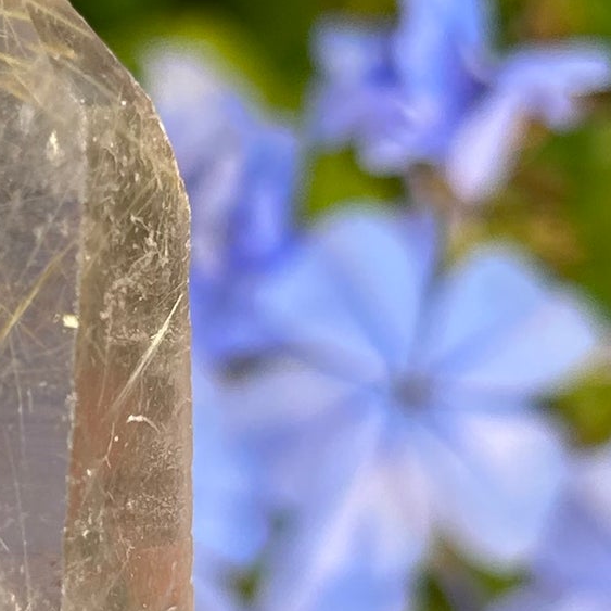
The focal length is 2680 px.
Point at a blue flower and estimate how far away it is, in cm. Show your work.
Location: (412, 386)
Edges: (291, 253), (542, 524)
Size in pixels = √((542 − 291)² + (524 − 253)²) = 369 px
Actual size ≈ 2.5 cm
Depth = focal length × actual size / size in pixels = 2680 × 2.5 / 369 = 18.2 cm
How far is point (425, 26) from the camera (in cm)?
17.9
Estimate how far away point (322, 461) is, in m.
0.18
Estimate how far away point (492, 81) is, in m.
0.18
